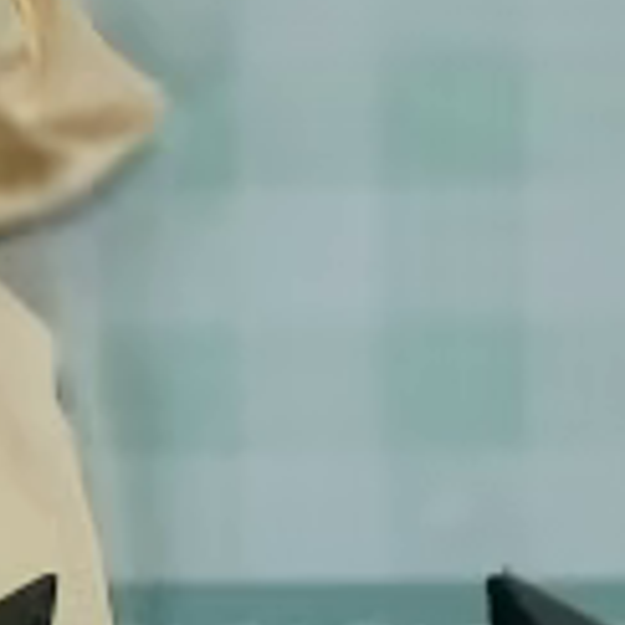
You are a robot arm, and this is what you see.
1. What's the depth to point <391, 371> in mm?
Relative to the camera, point <391, 371> sits at a depth of 337 mm.
2. Based on this photo, what's the distance between point <525, 325> and point <391, 371> in mm?
The Euclidean distance from point <525, 325> to point <391, 371> measures 40 mm.
3. Give the depth of point <519, 304> relative to the camera. In mm, please.
In this image, the depth of point <519, 304> is roughly 335 mm.
